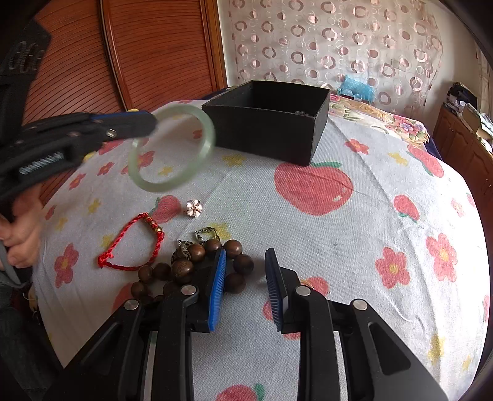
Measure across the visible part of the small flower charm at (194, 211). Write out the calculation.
Real size: about 1.7 cm
Edges: (194, 199), (194, 218)
Size in pixels = 218 - 199 = 19 px
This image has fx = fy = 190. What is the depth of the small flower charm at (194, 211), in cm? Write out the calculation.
Depth = focal length * real size / size in pixels = 190 * 1.7 / 19 = 17.0 cm
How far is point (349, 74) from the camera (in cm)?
133.6
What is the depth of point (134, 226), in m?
0.160
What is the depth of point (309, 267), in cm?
12.2
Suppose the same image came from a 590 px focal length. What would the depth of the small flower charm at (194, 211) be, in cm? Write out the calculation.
Depth = focal length * real size / size in pixels = 590 * 1.7 / 19 = 52.8 cm
